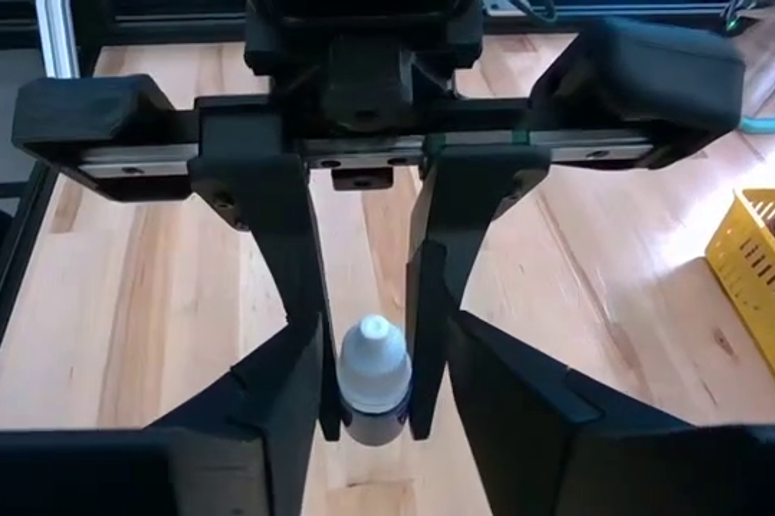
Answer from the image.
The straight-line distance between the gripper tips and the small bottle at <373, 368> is 10 mm.
